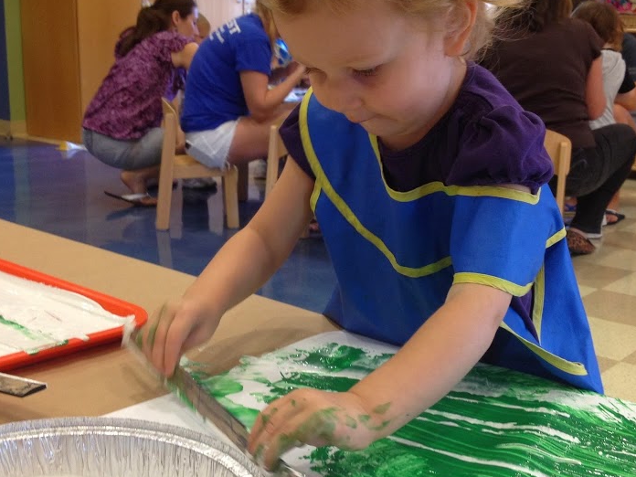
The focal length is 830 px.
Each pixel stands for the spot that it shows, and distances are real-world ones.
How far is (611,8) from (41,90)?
12.0ft

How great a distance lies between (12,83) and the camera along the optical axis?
5615mm

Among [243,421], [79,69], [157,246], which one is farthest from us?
[79,69]

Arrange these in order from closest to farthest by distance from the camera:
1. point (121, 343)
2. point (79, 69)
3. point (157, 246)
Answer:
1. point (121, 343)
2. point (157, 246)
3. point (79, 69)

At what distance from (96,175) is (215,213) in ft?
3.70

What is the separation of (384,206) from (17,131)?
5.38m

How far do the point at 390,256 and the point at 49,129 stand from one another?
200 inches

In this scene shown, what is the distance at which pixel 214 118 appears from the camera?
3.17 metres

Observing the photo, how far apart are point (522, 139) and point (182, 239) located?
2.35 metres

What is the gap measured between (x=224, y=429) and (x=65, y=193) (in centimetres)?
339

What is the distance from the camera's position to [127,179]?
12.3 ft

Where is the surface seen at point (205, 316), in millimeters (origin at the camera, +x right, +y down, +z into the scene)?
(-94, 65, 692)

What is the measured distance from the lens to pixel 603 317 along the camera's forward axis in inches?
87.7

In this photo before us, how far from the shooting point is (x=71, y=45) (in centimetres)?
514

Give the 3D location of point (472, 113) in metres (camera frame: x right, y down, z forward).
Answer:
(0.13, -0.10, 0.68)

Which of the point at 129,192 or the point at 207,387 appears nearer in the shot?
the point at 207,387

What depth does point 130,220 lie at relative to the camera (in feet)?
10.6

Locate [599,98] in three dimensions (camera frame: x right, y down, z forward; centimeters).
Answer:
(103, -51, 300)

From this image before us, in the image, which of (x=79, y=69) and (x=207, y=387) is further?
(x=79, y=69)

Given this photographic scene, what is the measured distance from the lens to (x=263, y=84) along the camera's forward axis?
121 inches

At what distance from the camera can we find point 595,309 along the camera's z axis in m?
2.30

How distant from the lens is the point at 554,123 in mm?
2785

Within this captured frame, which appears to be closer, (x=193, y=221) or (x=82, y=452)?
(x=82, y=452)
